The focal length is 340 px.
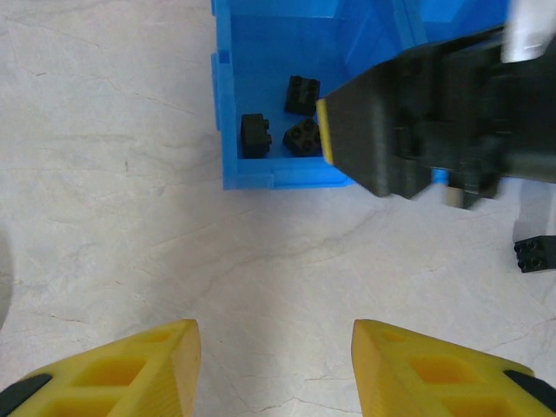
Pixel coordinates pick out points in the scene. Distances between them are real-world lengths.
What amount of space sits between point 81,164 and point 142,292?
5.30 inches

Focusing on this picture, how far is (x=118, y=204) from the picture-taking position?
309 millimetres

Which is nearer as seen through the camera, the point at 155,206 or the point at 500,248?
the point at 155,206

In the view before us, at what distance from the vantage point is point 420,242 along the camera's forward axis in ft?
1.091

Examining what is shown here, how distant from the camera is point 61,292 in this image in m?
0.280

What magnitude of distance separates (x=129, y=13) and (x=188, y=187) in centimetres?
22.1

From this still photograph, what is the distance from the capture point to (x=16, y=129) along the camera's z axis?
319mm

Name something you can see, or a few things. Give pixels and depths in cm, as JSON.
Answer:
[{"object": "blue wall", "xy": [261, 178], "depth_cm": 28.1}]

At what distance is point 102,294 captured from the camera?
0.930 feet

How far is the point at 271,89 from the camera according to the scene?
364 mm

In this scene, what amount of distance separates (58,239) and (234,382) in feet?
0.633

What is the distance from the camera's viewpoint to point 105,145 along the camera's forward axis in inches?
12.80

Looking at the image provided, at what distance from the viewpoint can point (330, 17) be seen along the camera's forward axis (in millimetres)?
404

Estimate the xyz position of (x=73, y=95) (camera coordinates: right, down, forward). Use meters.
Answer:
(-0.199, -0.114, 0.337)

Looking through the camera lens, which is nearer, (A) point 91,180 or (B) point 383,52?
(B) point 383,52

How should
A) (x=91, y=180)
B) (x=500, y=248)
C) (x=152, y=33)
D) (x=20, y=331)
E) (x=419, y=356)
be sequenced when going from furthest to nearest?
(x=152, y=33) > (x=500, y=248) > (x=91, y=180) > (x=20, y=331) > (x=419, y=356)

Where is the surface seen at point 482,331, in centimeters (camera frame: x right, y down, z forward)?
(19.4, 11.3, 31.3)

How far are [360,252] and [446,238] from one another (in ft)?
0.302
